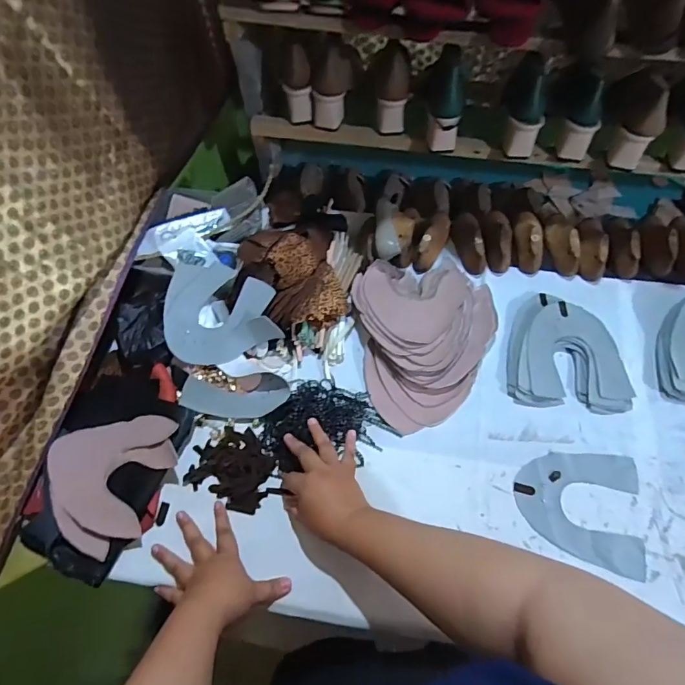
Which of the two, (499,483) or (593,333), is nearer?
(499,483)

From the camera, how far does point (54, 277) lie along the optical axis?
63.2 centimetres

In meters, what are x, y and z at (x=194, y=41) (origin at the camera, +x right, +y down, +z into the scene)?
(-0.305, -0.622, 0.926)

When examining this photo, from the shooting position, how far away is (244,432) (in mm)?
672

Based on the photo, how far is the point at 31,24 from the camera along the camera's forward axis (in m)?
0.554

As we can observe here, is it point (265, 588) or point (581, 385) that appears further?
point (581, 385)

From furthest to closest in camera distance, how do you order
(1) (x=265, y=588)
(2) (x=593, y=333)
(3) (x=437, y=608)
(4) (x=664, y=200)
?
1. (4) (x=664, y=200)
2. (2) (x=593, y=333)
3. (1) (x=265, y=588)
4. (3) (x=437, y=608)

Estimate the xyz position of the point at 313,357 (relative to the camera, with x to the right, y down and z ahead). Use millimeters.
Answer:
(-49, 24, 740)

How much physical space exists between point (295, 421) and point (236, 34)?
61.3cm

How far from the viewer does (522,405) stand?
67.5 centimetres

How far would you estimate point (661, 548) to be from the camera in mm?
578

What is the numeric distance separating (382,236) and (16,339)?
1.808 feet

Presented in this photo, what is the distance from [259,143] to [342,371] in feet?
1.637

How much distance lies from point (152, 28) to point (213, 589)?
0.873m

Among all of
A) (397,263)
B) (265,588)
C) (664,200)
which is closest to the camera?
(265,588)

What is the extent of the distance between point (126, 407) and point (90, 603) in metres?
0.496

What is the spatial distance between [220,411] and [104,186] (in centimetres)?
40.1

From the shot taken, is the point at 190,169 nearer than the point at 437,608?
No

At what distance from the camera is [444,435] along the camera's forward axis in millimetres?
662

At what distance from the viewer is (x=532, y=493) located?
0.615m

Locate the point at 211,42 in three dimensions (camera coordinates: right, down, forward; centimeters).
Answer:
(-29.6, -67.7, 101.4)

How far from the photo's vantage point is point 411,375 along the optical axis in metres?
0.689

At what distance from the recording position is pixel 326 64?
0.758m
